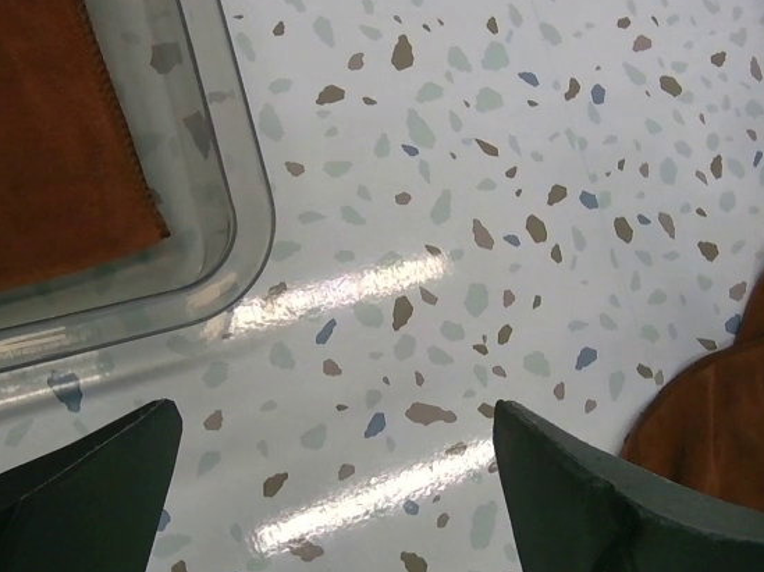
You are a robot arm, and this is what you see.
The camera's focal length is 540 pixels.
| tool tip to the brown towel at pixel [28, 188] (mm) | 183 |
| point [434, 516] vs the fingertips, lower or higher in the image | lower |
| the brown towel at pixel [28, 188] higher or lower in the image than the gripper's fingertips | higher |
